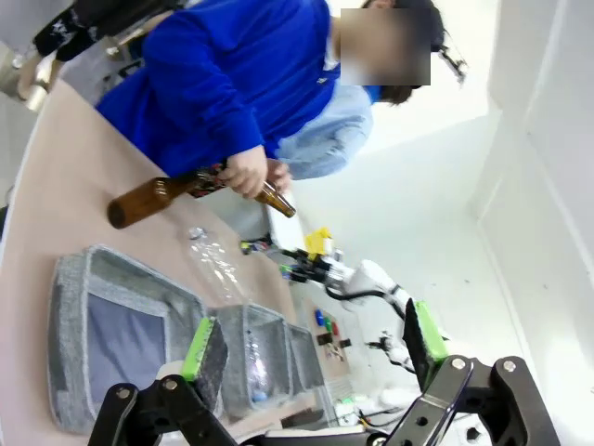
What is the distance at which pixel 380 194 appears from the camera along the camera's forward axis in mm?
3041

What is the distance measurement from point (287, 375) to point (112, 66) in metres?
2.37

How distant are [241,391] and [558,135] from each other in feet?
7.26

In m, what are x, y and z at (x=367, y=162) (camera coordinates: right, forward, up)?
(0.539, 2.557, 0.523)

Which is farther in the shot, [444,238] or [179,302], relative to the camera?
[444,238]

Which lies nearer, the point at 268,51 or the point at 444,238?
the point at 268,51

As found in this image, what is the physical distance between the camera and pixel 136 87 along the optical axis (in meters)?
0.63

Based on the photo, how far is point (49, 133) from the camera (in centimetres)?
40.1

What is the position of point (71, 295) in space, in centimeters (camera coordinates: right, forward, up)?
(-26.3, 32.2, -7.8)

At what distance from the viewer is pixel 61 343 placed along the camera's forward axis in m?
0.30

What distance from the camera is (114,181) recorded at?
1.780 feet

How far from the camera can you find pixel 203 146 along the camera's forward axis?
2.483ft

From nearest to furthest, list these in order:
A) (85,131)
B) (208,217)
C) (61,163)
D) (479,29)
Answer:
(61,163)
(85,131)
(208,217)
(479,29)

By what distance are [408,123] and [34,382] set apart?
2428mm

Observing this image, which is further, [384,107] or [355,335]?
[355,335]

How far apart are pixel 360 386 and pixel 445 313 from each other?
4.186ft

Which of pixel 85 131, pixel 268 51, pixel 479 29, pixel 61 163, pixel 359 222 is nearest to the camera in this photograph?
pixel 61 163

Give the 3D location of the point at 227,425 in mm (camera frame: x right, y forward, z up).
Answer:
(-148, 610, -411)

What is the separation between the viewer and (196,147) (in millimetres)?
752

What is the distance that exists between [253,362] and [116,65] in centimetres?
232.9

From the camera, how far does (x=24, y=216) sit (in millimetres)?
327

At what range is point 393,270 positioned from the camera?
3803mm

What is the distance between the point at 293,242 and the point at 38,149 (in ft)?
4.99
